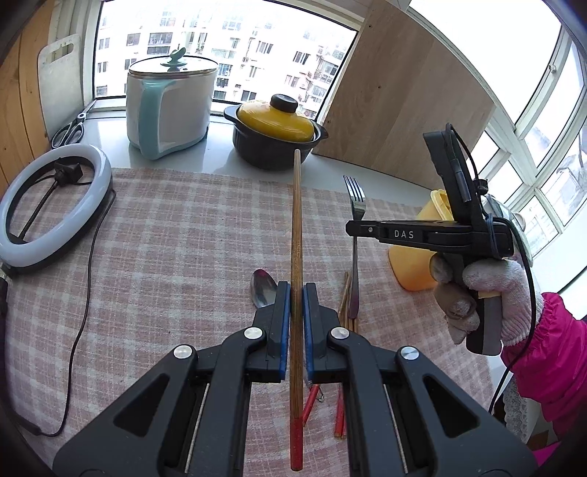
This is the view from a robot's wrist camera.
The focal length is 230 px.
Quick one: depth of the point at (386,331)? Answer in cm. 27.4 cm.
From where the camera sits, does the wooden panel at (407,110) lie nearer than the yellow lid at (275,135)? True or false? False.
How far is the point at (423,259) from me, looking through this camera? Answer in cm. 29.0 cm.
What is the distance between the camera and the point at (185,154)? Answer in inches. 14.0 in.
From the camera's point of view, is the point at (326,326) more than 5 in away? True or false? False.
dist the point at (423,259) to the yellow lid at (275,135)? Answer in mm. 299 mm.
